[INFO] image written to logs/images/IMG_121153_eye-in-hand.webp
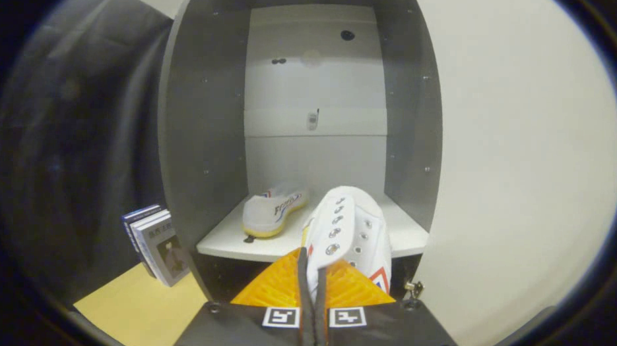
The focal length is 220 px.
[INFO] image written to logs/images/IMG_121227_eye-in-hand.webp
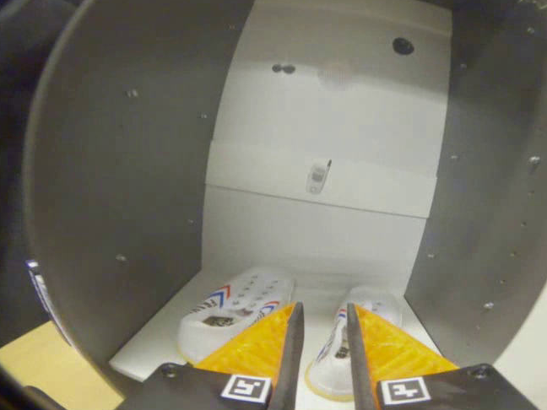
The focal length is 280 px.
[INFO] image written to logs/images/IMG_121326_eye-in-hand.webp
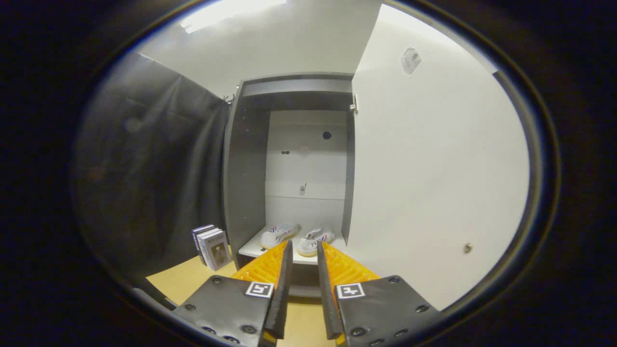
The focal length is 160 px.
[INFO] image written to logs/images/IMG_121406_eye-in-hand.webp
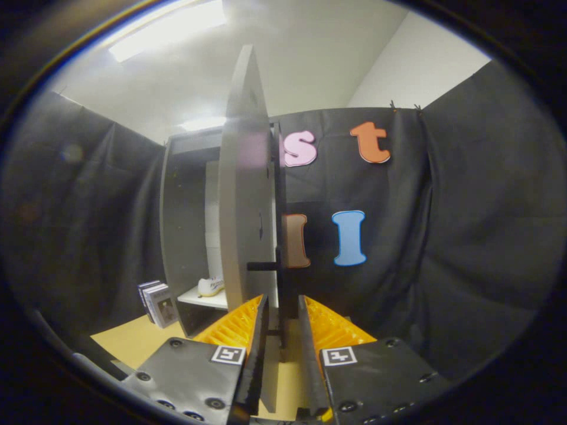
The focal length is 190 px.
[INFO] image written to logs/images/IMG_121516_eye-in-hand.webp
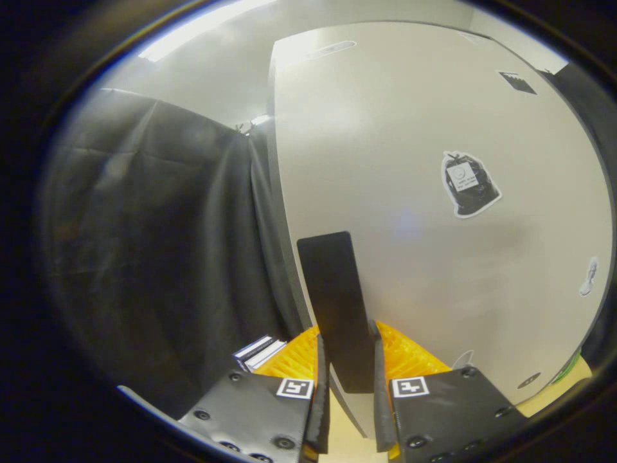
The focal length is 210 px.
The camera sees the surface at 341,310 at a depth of 112 mm.
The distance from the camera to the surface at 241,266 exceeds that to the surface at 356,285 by 506 mm.
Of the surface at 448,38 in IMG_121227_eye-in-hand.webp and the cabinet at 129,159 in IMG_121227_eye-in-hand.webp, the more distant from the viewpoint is the surface at 448,38 in IMG_121227_eye-in-hand.webp.
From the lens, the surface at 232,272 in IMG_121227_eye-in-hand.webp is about 438 mm away.
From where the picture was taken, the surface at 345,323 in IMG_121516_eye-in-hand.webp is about 111 mm away.
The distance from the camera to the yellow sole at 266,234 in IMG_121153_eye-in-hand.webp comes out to 298 mm.
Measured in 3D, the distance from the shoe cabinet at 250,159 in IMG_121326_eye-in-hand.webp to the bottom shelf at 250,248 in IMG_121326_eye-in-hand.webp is 343 mm.
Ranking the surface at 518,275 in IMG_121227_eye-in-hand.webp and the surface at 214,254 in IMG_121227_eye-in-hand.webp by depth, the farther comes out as the surface at 214,254 in IMG_121227_eye-in-hand.webp.
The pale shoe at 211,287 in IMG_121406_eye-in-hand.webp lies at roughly 556 mm from the camera.
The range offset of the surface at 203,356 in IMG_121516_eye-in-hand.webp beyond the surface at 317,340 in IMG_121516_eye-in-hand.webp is 353 mm.
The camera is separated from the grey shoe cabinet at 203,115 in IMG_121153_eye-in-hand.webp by 295 mm.
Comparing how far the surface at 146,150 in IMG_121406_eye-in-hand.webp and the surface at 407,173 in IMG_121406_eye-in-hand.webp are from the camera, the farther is the surface at 146,150 in IMG_121406_eye-in-hand.webp.
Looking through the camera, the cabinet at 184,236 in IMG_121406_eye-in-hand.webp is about 625 mm away.
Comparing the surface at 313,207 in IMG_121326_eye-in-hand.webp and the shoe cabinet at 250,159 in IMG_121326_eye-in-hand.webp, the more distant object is the surface at 313,207 in IMG_121326_eye-in-hand.webp.
